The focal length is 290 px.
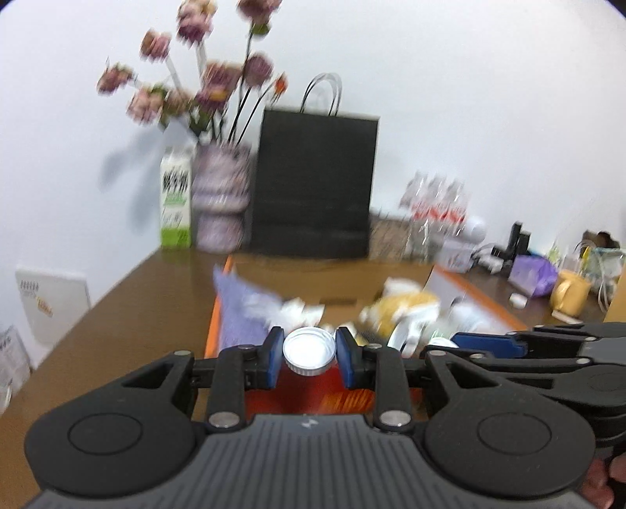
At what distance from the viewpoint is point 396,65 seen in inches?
24.68

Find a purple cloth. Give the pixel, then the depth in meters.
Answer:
[239, 313], 0.276 meters

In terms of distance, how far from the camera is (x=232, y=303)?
0.281 meters

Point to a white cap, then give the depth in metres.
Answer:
(309, 351), 0.134 metres

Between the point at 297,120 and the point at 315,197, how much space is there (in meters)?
0.175

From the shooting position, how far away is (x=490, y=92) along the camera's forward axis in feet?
2.152

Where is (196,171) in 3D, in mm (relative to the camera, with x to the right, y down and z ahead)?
(-254, -201, 591)

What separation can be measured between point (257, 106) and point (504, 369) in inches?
28.25

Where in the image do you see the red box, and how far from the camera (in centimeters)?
[313,386], 21.1 centimeters

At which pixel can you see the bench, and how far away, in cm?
(129,313), 35.8 cm

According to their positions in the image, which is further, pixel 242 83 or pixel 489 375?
pixel 242 83

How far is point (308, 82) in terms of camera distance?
2.080 ft

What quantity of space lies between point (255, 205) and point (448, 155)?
546 millimetres

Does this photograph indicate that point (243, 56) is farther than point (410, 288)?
Yes

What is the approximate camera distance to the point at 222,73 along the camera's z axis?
1.410 ft

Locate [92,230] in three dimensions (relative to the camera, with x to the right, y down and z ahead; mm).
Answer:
(-664, -96, 703)

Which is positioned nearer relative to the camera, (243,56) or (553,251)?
(243,56)

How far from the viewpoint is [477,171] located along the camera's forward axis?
0.741m

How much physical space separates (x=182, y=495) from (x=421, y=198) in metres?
0.781

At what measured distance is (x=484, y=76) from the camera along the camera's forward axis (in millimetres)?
637

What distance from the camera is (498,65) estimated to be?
0.623 meters
